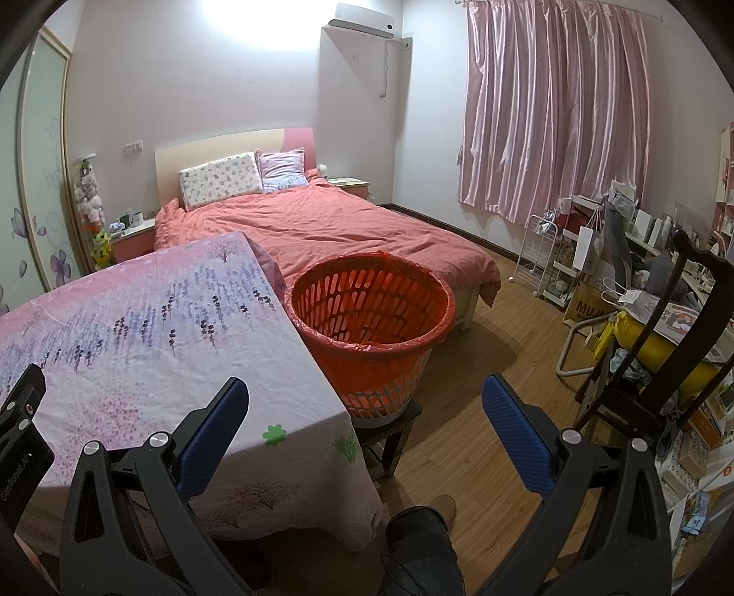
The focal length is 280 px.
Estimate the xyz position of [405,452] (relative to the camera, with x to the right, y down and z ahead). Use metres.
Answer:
(0.141, 0.566, 0.921)

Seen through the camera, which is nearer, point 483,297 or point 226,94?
point 483,297

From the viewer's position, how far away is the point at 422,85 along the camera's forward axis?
2.421m

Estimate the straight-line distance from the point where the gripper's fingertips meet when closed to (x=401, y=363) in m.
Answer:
0.249

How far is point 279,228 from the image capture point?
143.5 cm

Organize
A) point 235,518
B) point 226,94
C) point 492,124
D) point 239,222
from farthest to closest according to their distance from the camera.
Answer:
point 492,124 > point 226,94 > point 239,222 > point 235,518

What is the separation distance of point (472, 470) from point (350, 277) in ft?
2.728

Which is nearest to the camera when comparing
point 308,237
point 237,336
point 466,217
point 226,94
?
point 237,336

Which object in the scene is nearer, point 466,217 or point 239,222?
point 239,222

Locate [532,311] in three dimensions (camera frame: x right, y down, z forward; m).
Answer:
(1.131, 0.094, 1.694)

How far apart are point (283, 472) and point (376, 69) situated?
135.64 inches

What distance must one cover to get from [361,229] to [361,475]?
4.133 feet

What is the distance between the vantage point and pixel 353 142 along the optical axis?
106.97 inches

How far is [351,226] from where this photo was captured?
1478mm

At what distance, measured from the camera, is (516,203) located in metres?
2.064

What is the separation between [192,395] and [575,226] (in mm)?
2075

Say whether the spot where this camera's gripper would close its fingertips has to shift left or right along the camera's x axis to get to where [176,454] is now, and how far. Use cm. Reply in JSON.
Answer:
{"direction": "left", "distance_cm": 5.4}

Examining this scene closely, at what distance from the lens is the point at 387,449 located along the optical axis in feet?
2.372

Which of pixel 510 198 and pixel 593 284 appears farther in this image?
pixel 510 198

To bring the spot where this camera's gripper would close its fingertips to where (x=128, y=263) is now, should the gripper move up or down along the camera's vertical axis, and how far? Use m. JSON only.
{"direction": "up", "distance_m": 0.122}

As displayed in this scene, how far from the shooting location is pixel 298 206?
179.5cm

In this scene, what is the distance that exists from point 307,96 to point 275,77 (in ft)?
1.280

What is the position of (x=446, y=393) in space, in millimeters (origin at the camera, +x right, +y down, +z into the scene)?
(348, 416, 1155)

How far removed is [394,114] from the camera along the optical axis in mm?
2798

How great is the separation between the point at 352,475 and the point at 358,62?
10.918ft

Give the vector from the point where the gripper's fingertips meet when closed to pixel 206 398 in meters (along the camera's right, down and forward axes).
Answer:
(-0.168, 0.069, 0.120)

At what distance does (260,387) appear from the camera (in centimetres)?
27.2
